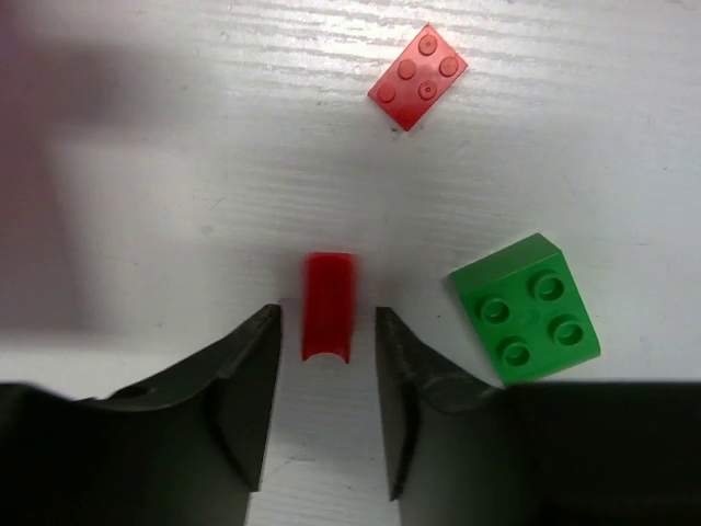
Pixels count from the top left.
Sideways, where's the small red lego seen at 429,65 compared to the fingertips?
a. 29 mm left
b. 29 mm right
b
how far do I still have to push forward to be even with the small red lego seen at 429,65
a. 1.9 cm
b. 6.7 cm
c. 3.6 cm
c
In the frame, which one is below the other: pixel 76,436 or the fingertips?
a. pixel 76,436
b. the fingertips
a
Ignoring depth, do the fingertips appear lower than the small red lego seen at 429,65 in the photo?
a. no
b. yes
b
